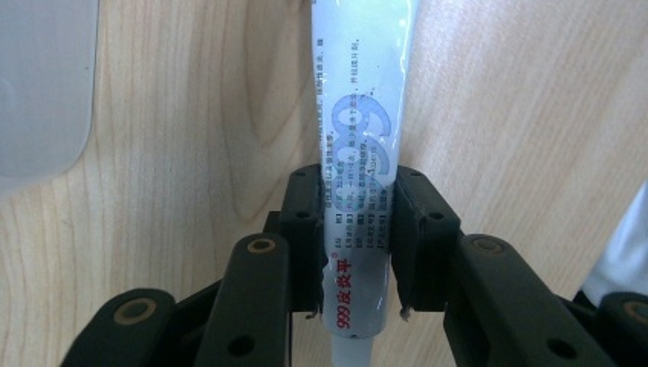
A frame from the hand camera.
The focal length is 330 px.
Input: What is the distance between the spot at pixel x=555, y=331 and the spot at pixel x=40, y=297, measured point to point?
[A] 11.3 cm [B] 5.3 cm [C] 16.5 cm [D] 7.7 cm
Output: [C]
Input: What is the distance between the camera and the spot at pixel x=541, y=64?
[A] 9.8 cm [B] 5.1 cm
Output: [A]
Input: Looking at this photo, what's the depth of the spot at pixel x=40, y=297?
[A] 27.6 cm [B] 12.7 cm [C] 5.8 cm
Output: [B]
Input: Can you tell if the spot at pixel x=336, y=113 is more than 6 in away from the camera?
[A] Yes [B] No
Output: [B]
